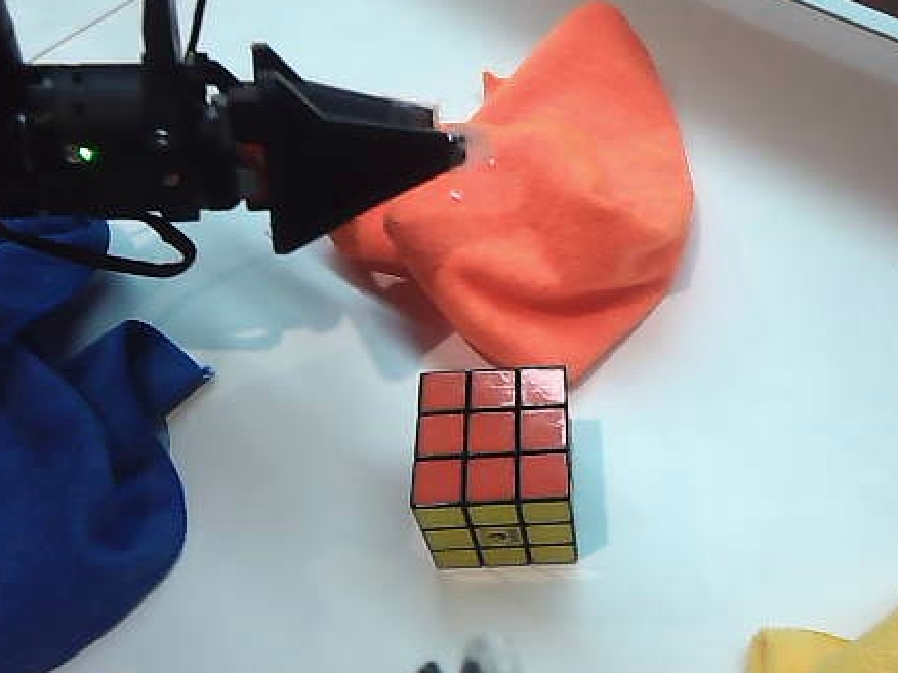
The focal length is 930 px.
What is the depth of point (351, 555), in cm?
38.1
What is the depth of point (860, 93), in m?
0.526
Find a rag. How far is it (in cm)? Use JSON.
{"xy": [552, 220], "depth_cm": 42.4}
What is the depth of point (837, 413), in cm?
40.6
